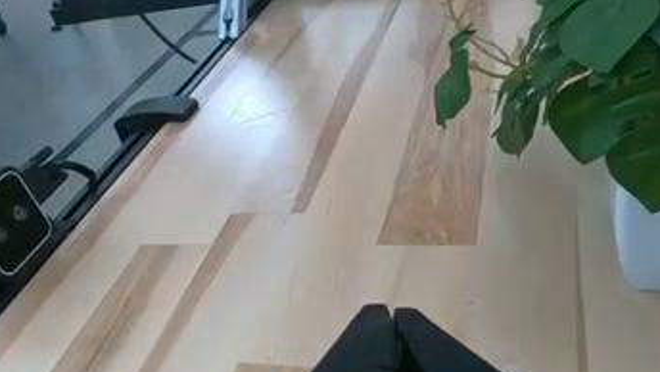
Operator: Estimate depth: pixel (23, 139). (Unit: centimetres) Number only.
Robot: 237.5
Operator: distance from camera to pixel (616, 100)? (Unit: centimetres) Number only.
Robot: 17.5
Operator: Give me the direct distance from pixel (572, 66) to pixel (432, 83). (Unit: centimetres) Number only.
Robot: 23.1
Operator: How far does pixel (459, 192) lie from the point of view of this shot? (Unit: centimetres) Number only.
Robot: 31.5
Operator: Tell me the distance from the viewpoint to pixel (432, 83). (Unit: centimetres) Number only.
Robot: 42.3
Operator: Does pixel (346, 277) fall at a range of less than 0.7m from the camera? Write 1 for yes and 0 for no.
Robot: 1
